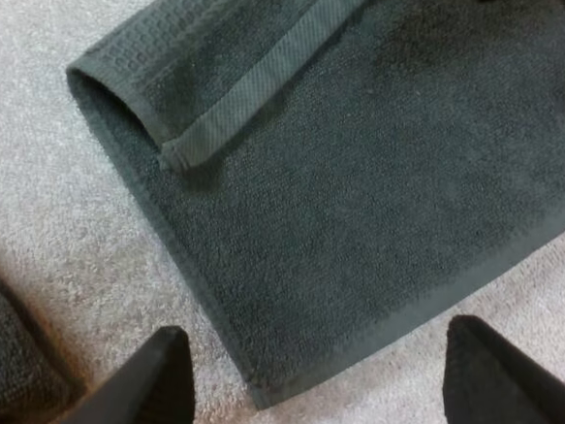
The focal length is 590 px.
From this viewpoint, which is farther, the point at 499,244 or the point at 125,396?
the point at 499,244

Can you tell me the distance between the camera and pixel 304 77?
0.305 meters

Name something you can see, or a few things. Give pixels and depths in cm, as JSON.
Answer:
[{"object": "towel", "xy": [361, 197], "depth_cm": 29.5}]

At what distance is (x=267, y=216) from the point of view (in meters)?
0.291

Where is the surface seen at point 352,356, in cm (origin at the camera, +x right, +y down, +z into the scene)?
(3.3, 6.9, 28.2)

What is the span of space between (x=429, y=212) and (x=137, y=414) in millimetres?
238

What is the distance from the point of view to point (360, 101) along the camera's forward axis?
304mm

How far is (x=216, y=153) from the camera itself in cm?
29.6

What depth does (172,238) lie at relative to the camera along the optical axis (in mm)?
288

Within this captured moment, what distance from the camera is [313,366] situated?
0.919 feet

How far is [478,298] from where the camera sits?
290 millimetres

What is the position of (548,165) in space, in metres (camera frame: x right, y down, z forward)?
(0.137, -0.024, 0.303)

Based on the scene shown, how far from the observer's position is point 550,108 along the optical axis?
12.13 inches

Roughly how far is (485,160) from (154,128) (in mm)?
168

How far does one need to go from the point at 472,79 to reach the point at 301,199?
4.36 inches

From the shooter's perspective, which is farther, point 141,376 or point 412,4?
point 412,4

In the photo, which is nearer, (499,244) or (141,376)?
(141,376)

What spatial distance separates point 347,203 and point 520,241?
8.9 cm
